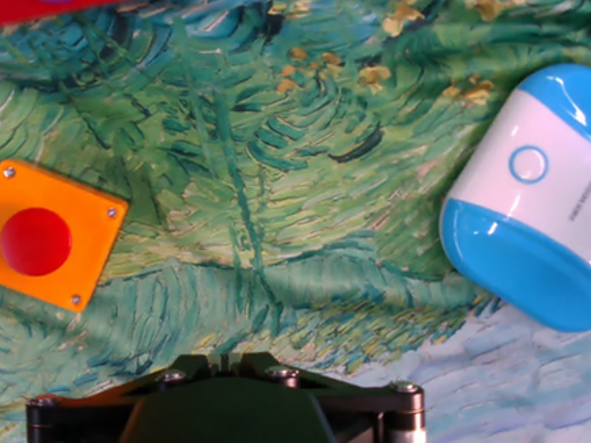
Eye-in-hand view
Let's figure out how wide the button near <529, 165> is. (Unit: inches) 1.0
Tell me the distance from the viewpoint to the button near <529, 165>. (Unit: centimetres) 42.5
